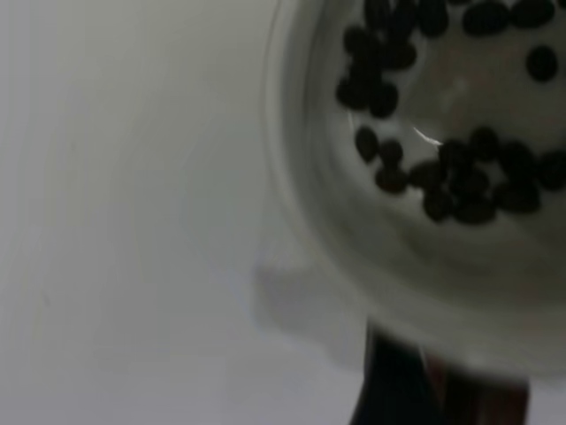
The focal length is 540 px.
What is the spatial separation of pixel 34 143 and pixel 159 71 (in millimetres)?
62

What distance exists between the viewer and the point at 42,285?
0.233 m

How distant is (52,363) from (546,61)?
0.746 feet

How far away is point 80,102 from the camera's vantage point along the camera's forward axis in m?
0.208

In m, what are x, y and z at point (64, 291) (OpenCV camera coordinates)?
(-0.095, 0.031, 0.231)

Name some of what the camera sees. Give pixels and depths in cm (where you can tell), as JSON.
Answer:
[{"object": "red cup", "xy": [416, 266]}, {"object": "pale table", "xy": [125, 222], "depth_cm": 21.6}]

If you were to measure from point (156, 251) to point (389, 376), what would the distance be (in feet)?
0.464

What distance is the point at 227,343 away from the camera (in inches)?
8.61

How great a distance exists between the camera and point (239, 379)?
0.727ft

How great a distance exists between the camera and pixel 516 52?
16.7cm

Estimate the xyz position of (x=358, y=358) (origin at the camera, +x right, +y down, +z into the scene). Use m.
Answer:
(0.027, 0.053, 0.208)

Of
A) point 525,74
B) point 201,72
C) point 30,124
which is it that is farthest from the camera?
point 30,124

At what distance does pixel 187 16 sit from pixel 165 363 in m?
0.137

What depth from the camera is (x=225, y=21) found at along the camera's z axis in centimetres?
18.7

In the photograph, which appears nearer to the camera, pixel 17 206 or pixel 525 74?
pixel 525 74

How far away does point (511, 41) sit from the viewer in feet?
0.546

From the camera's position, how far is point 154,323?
224mm

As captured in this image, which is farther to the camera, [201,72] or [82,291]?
[82,291]
